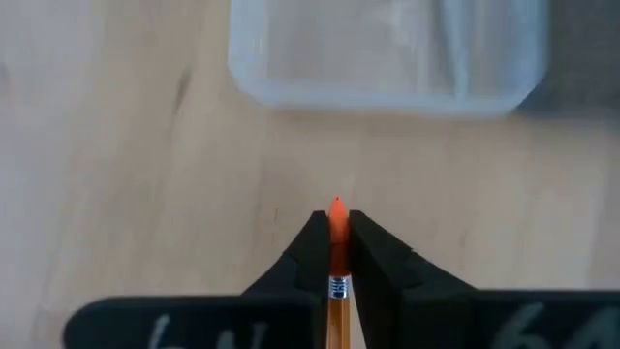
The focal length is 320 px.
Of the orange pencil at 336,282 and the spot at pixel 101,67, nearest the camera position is the orange pencil at 336,282.
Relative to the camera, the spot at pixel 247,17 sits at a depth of 6.6 inches.
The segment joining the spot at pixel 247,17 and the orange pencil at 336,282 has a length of 5.7 inches.
